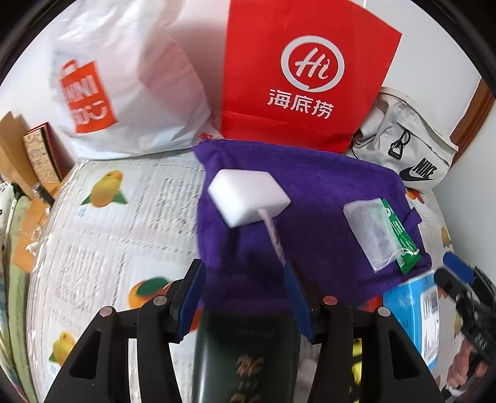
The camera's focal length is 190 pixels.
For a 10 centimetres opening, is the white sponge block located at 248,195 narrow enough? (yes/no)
yes

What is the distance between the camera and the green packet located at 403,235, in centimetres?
Looks like 23.0 centimetres.

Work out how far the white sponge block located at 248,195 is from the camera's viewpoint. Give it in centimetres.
Its depth is about 17.7 centimetres.

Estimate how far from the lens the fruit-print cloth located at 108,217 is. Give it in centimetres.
Roughly 20.1 centimetres from the viewpoint.

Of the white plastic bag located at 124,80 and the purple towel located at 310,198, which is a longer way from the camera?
Probably the purple towel.

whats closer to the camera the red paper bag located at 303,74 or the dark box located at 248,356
Going with the dark box.

